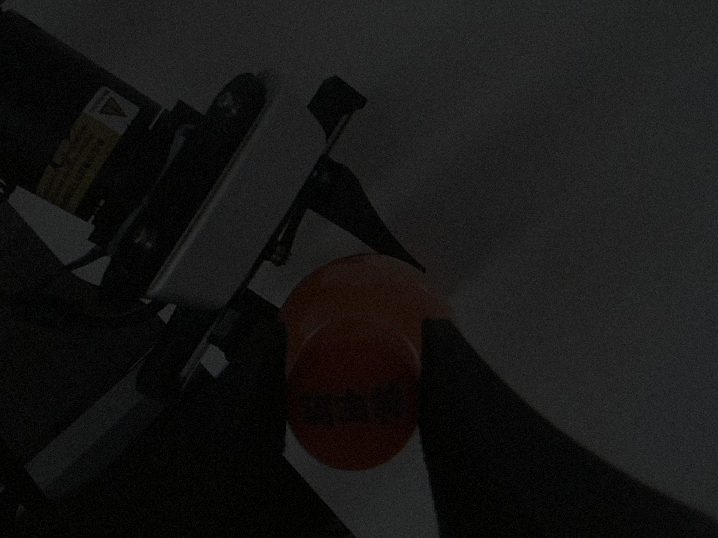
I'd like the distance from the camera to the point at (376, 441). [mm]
114 mm.
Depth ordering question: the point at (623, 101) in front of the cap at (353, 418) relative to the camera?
Nope.
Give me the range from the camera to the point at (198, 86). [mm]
370 mm.
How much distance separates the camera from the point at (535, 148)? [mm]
347 mm.
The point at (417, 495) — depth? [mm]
353 mm.
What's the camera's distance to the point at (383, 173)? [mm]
357 mm.
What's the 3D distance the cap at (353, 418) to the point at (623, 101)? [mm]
306 mm.
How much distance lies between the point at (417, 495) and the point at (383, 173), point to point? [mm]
208 mm.
